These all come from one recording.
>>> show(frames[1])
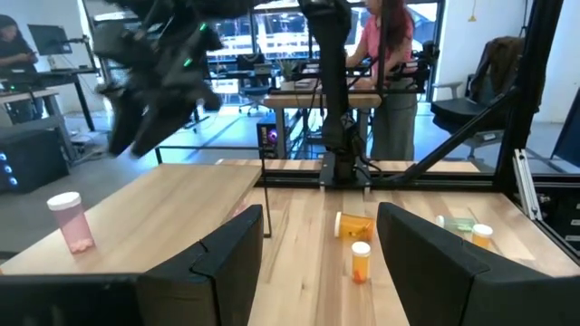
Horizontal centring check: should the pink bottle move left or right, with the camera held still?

right

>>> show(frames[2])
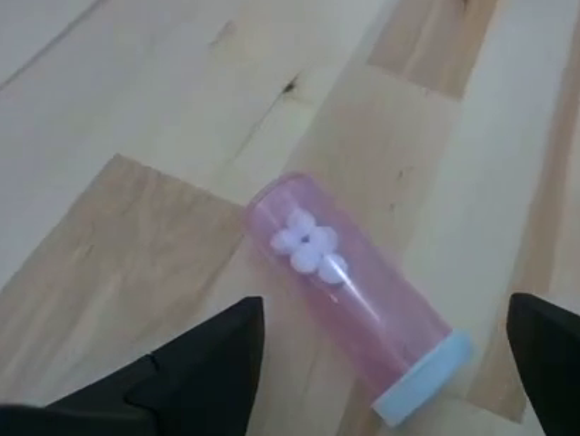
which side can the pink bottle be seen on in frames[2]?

right

